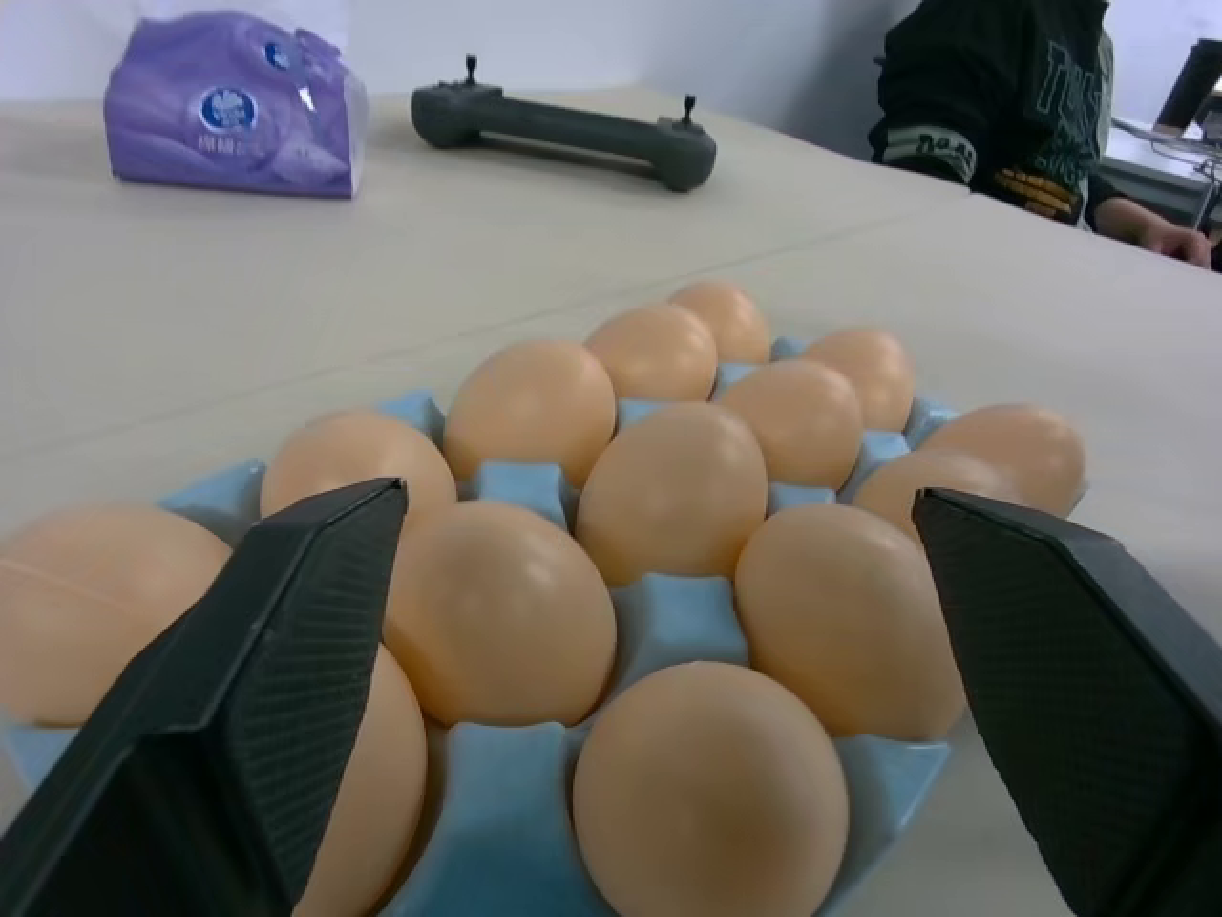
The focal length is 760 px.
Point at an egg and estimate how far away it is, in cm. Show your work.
Pixel: (711, 797)
Edge pixels: (573, 789), (844, 789)
Size in pixels = 844 − 573 = 271 px
True size ≈ 3.8 cm
Distance from the camera = focal length × true size ÷ size in pixels = 760 × 3.8 ÷ 271 = 10.7 cm
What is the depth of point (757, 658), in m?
0.133
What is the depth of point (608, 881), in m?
0.098
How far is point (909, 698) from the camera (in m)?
0.122
